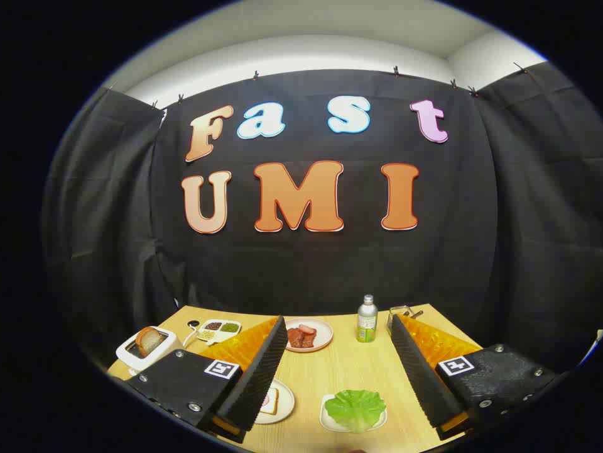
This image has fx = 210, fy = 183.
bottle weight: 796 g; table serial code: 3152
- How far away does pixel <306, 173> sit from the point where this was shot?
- 31.9 inches.
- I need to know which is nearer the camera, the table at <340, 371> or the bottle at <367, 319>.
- The table.
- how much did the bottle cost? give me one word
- unknown
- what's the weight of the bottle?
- 796 g
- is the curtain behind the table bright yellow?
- no, it's black.
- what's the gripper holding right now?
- nothing, it's empty
